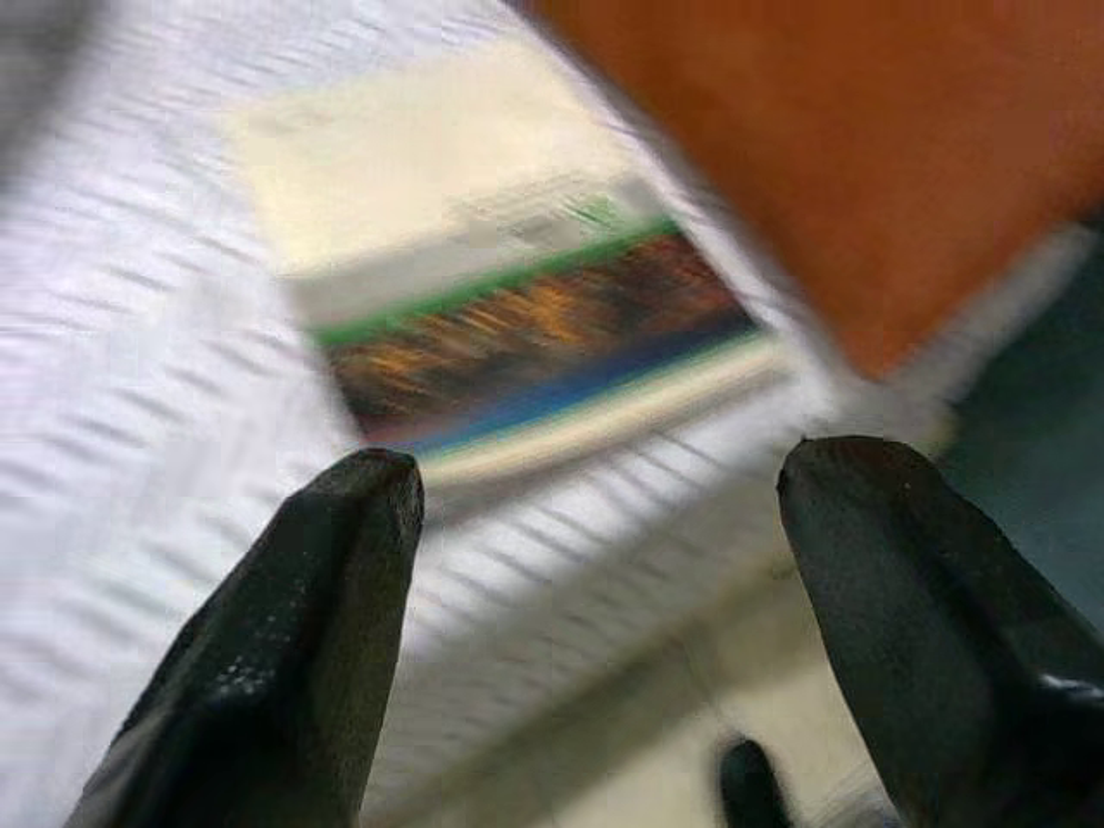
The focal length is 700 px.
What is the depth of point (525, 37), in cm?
44.6
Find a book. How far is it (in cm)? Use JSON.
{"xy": [508, 302], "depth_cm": 32.9}
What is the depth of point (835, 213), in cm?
31.0
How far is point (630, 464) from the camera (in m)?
0.31
